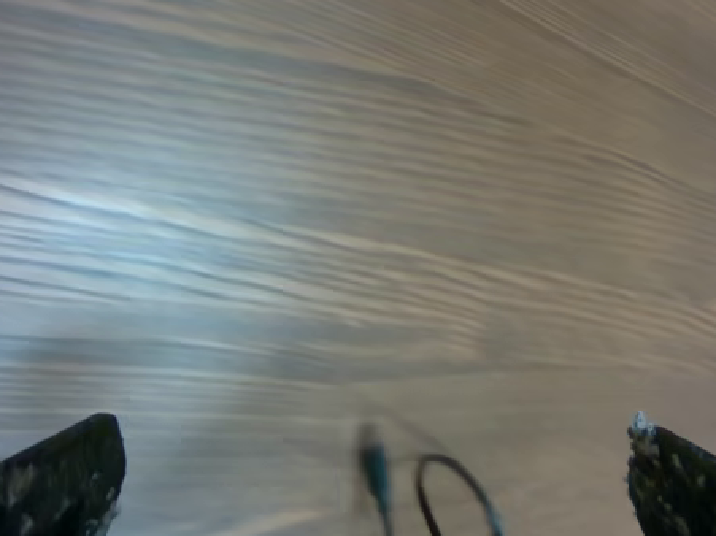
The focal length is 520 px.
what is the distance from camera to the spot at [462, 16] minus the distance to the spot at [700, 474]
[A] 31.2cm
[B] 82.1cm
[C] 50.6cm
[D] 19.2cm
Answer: [A]
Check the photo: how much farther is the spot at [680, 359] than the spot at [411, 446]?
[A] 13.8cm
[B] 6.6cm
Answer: [A]
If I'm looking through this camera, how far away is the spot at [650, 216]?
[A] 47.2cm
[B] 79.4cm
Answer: [A]
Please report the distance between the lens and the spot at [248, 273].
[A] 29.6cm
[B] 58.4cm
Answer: [A]
